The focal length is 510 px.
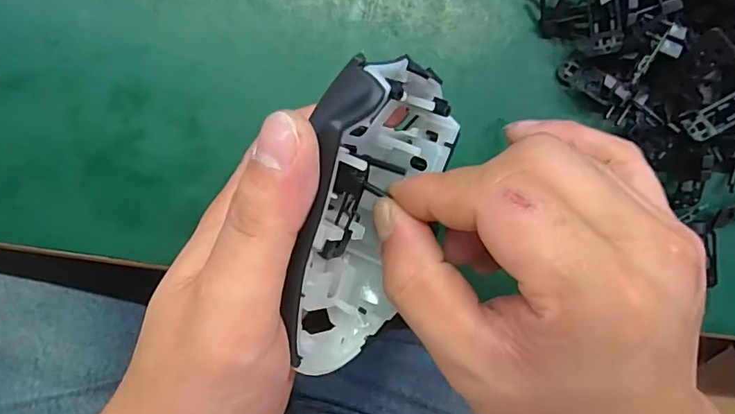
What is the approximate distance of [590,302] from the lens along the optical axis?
140mm

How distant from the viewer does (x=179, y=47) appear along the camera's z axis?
280mm

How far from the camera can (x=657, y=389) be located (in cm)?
15.3

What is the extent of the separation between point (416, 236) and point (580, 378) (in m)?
0.067

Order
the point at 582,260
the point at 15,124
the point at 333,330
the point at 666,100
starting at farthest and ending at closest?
the point at 666,100 → the point at 15,124 → the point at 333,330 → the point at 582,260

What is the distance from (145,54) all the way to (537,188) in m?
0.228

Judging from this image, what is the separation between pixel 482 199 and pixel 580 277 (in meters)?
0.035

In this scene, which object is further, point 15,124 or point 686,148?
point 686,148

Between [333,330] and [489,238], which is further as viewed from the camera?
[333,330]

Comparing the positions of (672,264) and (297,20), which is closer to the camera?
(672,264)

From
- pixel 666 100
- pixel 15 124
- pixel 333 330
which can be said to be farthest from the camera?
pixel 666 100

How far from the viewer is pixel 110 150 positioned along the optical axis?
0.916 feet

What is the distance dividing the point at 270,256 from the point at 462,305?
0.068 meters

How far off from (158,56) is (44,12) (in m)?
0.062

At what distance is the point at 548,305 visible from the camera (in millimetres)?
145

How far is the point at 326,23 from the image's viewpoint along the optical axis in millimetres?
292

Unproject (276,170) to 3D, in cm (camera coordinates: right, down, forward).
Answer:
(-2.6, -1.0, 14.4)

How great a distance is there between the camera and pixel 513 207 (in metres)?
0.148

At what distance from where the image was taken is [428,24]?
30.0 centimetres

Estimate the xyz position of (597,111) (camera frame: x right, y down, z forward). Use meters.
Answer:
(0.141, -0.058, 0.314)

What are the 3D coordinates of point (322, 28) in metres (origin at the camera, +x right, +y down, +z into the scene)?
(-0.026, -0.102, 0.292)

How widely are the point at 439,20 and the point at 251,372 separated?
231 mm

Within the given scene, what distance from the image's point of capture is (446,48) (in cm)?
30.2
